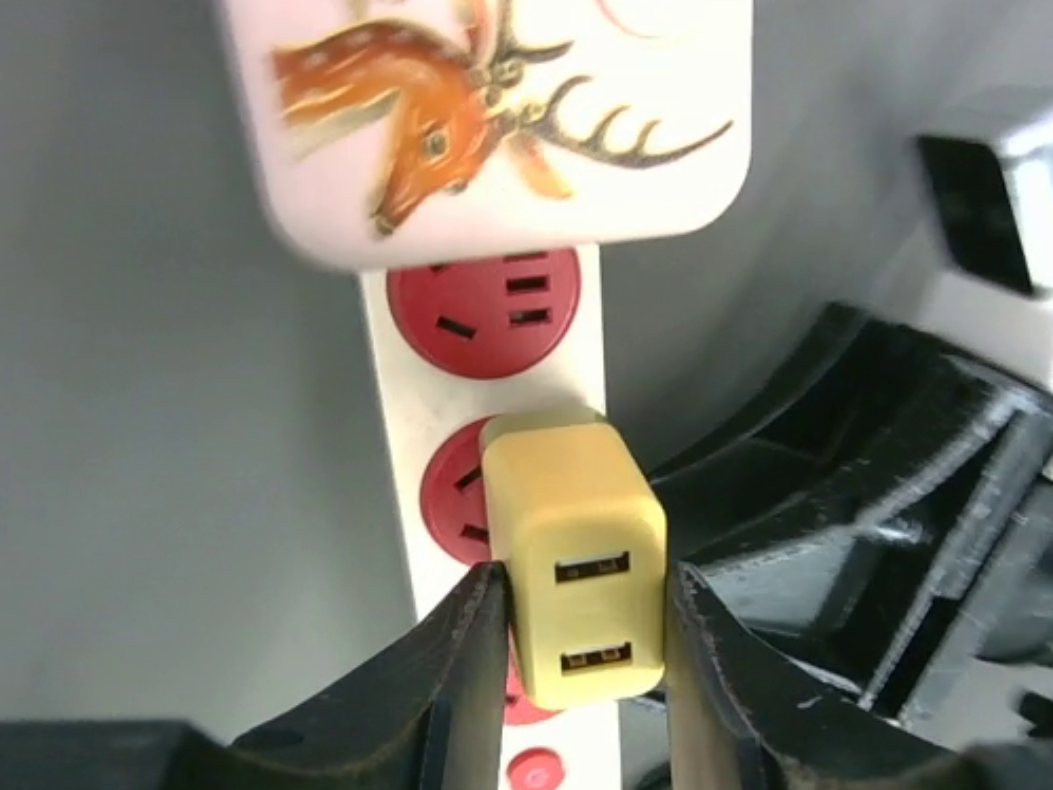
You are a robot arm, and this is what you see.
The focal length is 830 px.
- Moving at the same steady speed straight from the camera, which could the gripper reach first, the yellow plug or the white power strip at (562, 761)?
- The yellow plug.
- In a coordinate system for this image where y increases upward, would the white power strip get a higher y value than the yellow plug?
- No.
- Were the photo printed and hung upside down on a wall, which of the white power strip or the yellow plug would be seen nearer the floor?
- The yellow plug.
